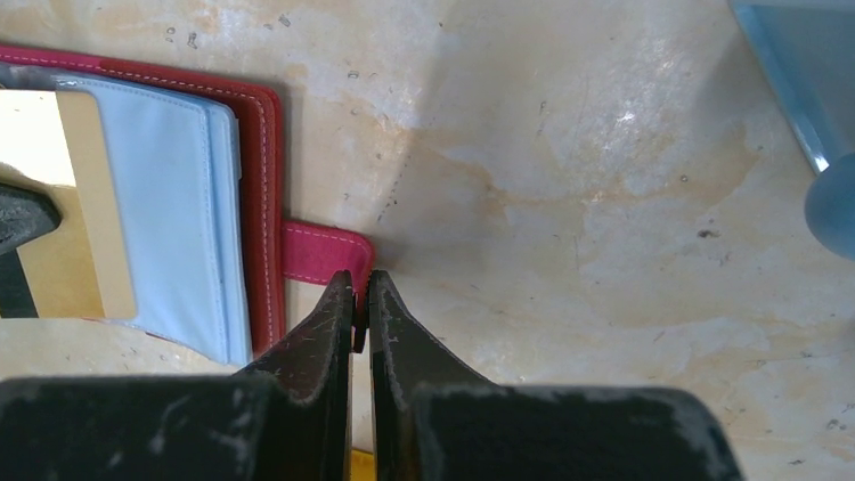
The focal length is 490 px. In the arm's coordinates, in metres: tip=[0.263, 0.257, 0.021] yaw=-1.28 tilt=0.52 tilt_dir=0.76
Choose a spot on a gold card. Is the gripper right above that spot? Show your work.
Gold card: at (16, 138)
Going straight down, the gripper lands at: (370, 268)
Gap right in the image ≈ -0.109 m
Gap up in the image ≈ 0.038 m
Image right, in the arm's axes = (cos(yaw), sin(yaw)) = (cos(-1.28), sin(-1.28)) = (0.287, -0.958)
Image up, in the arm's axes = (-sin(yaw), cos(yaw)) = (0.958, 0.287)
Move = gap right × image right + gap up × image up = -0.109 × (0.287, -0.958) + 0.038 × (0.958, 0.287) = (0.005, 0.115) m
Target = tip + move = (0.263, 0.257) + (0.005, 0.115) = (0.268, 0.372) m
Length of the move = √(0.005² + 0.115²) = 0.115 m
Lined up (within 0.02 m)? 0.115 ≥ 0.02, so no
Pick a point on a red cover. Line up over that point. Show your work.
Red cover: at (294, 250)
Going straight down, the gripper lands at: (370, 268)
Gap right in the image ≈ -0.024 m
Gap up in the image ≈ 0.005 m
Image right, in the arm's axes = (cos(yaw), sin(yaw)) = (cos(-1.28), sin(-1.28)) = (0.287, -0.958)
Image up, in the arm's axes = (-sin(yaw), cos(yaw)) = (0.958, 0.287)
Move = gap right × image right + gap up × image up = -0.024 × (0.287, -0.958) + 0.005 × (0.958, 0.287) = (-0.002, 0.024) m
Target = tip + move = (0.263, 0.257) + (-0.002, 0.024) = (0.261, 0.281) m
Length of the move = √((-0.002)² + 0.024²) = 0.024 m
Lined up before moving (within 0.02 m)? 0.024 ≥ 0.02, so no
